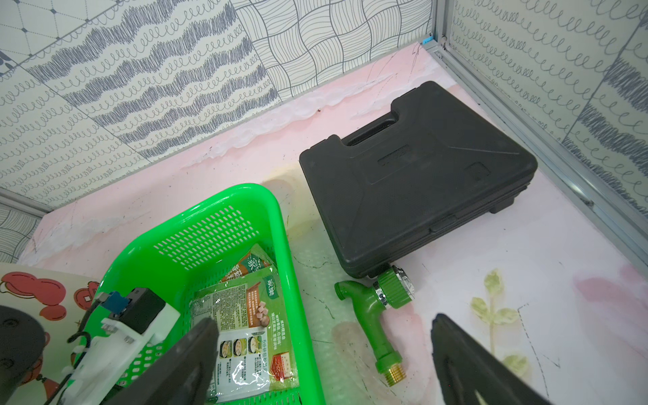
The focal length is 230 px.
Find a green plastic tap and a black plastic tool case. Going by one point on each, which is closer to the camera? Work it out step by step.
Green plastic tap: at (390, 291), depth ~ 24.1 cm
Black plastic tool case: at (428, 167), depth ~ 26.6 cm
Depths: 24.1 < 26.6
Closer to the camera: green plastic tap
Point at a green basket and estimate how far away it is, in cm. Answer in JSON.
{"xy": [181, 258], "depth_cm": 34.9}
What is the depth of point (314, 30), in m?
0.480
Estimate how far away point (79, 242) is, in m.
0.542
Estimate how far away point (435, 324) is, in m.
0.092
